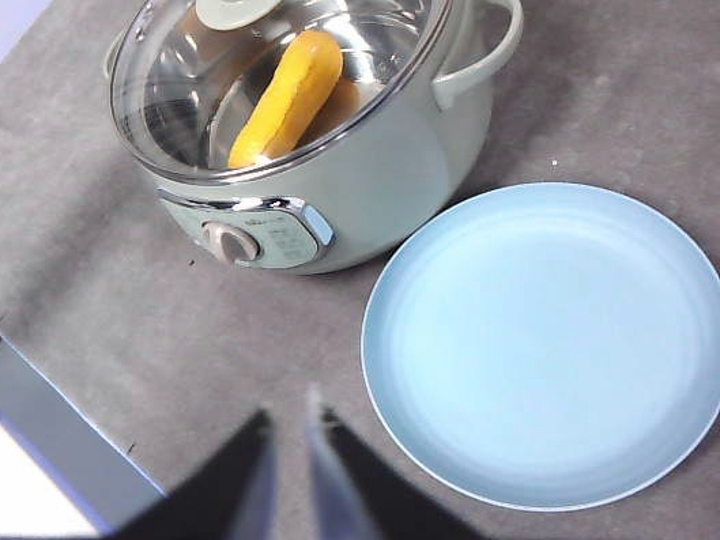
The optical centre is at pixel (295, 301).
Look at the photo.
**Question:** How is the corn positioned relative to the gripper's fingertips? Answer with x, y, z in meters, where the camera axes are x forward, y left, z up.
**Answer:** [0.296, 0.005, 0.168]

